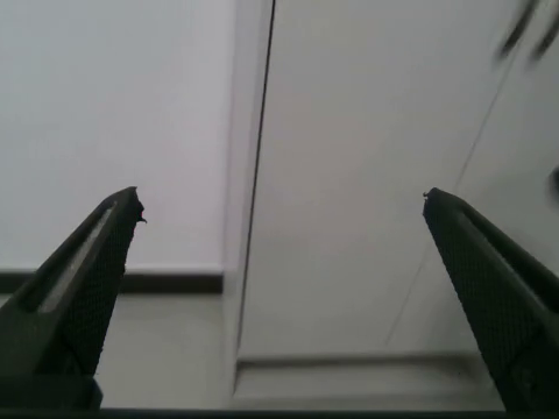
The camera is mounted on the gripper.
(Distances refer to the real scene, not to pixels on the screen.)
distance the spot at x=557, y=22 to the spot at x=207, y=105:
20 in
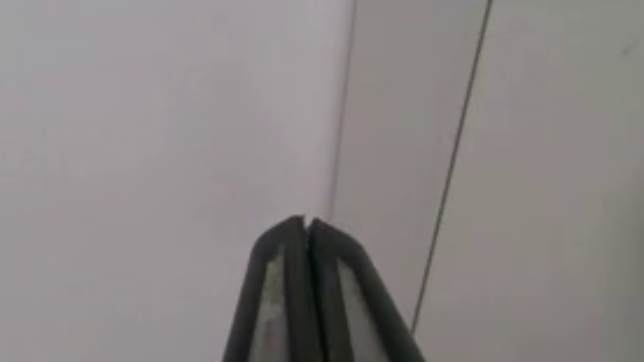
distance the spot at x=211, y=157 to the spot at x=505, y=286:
14 in
